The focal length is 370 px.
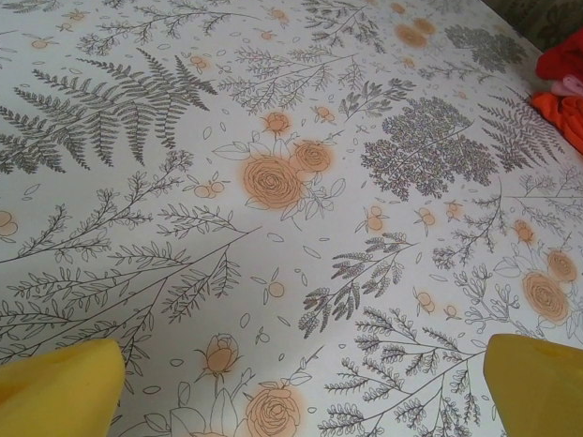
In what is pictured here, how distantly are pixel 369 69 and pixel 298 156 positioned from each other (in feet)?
0.483

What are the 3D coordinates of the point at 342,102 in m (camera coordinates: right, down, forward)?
(0.044, -0.100, 0.315)

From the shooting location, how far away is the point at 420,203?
28.0 cm

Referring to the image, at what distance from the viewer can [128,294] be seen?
18.7 centimetres

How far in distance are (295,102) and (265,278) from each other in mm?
156

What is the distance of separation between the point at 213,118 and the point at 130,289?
13.5cm

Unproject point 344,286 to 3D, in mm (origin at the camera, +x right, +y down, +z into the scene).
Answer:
(33, 42, 224)

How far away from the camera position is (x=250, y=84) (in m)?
0.294

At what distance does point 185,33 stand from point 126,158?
0.462 ft

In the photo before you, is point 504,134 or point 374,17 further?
point 374,17

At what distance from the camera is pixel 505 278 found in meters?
0.265

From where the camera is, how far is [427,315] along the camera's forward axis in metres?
0.230

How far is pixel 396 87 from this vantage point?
0.350 meters

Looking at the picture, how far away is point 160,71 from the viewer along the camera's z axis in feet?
0.897

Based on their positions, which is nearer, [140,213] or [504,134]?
[140,213]

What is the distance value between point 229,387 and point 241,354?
17 millimetres

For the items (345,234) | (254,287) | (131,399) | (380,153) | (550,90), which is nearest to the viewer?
(131,399)

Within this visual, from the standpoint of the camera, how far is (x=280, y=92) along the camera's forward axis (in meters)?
0.299

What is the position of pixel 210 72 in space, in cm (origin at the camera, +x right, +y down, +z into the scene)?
(-6.4, -11.5, 28.8)

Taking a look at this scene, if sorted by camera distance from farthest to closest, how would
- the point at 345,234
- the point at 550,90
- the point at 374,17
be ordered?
1. the point at 550,90
2. the point at 374,17
3. the point at 345,234

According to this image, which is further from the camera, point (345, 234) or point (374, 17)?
point (374, 17)

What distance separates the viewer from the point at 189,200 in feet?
0.739

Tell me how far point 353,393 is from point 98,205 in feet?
0.574
